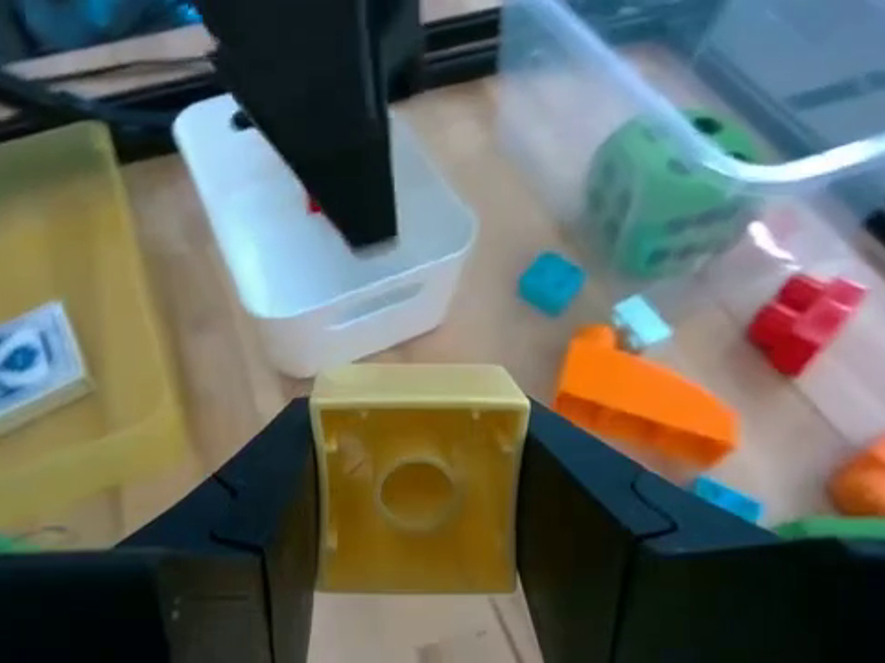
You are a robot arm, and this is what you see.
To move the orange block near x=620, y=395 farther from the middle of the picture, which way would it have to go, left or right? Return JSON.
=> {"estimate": "right"}
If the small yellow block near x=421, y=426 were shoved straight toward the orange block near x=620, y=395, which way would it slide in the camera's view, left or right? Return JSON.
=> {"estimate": "right"}
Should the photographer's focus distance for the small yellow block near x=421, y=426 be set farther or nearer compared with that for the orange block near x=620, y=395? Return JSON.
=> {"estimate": "nearer"}
